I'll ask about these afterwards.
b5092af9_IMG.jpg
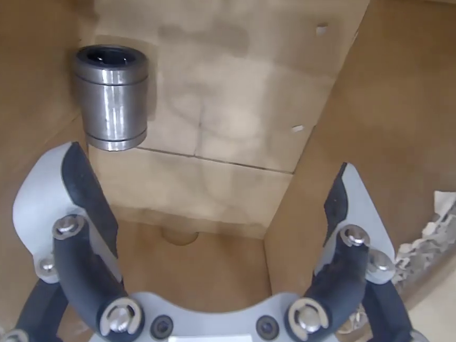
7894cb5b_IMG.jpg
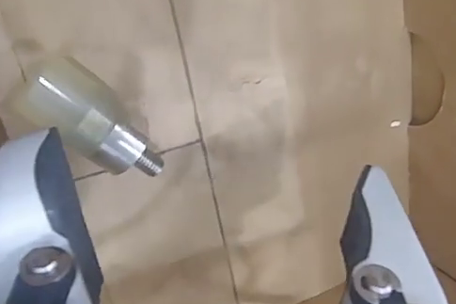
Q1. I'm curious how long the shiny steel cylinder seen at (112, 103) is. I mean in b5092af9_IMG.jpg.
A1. 81 mm

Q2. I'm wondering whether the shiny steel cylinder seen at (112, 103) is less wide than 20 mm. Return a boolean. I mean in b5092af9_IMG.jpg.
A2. false

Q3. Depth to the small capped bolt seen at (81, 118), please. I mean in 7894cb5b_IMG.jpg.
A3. 170 mm

